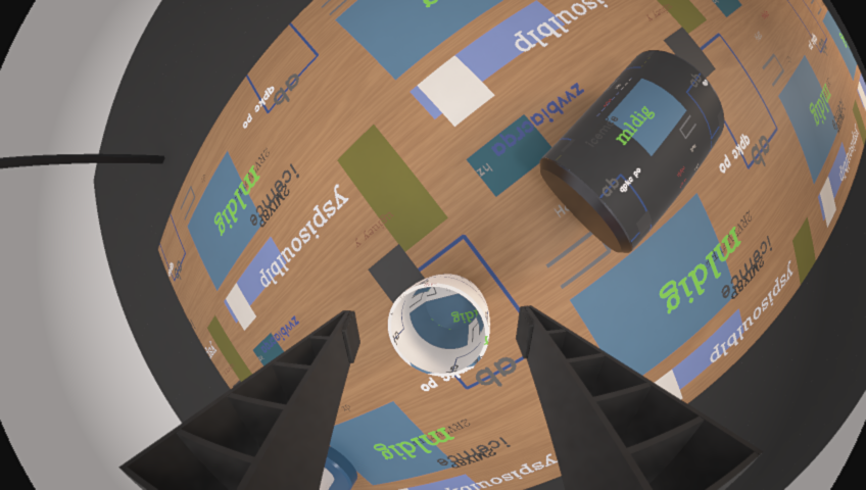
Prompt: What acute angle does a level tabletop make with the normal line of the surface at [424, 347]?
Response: 7°.

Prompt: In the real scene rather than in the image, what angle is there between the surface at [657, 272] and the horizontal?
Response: 0°.

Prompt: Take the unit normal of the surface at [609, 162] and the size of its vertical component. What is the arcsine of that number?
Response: 69°.

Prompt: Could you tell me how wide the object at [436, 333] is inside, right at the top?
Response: 5.7 cm.

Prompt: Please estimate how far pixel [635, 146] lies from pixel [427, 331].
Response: 17.9 cm.

